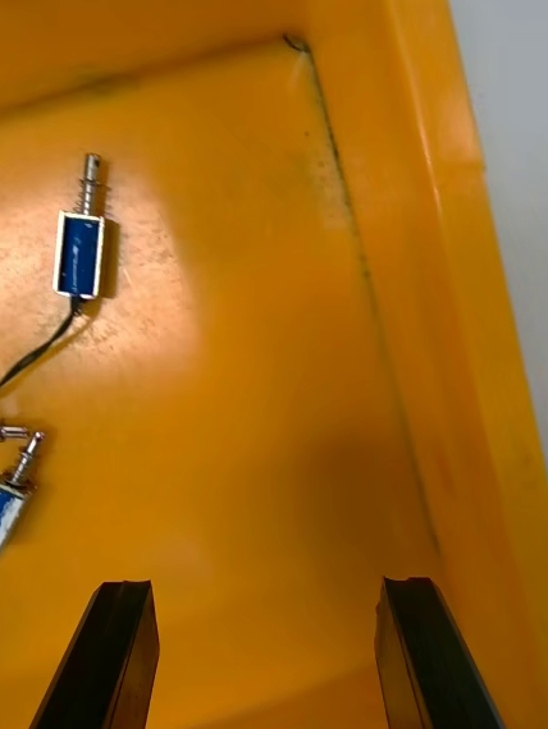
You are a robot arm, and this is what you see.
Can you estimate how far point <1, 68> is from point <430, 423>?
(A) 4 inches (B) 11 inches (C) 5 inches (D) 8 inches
D
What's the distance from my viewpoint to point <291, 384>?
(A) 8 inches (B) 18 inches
A
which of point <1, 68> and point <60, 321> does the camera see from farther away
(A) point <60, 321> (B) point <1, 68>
A
